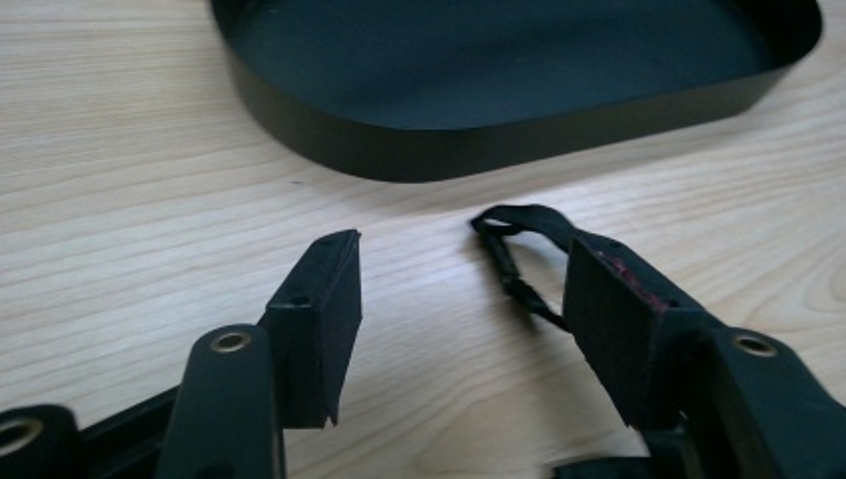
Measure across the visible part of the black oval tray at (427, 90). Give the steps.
Physical size ≈ 23.0 cm
Opposite edges: (238, 90), (765, 90)
Size in the image = 765 − 238 = 527 px
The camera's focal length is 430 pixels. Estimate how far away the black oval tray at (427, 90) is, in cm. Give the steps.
Distance from the camera = focal length × physical size / size in the image = 430 × 23.0 / 527 = 18.8 cm
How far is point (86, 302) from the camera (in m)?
0.131
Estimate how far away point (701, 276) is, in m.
0.166
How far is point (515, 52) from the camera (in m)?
0.213
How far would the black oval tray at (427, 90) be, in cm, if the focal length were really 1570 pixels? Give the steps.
Distance from the camera = focal length × physical size / size in the image = 1570 × 23.0 / 527 = 68.5 cm
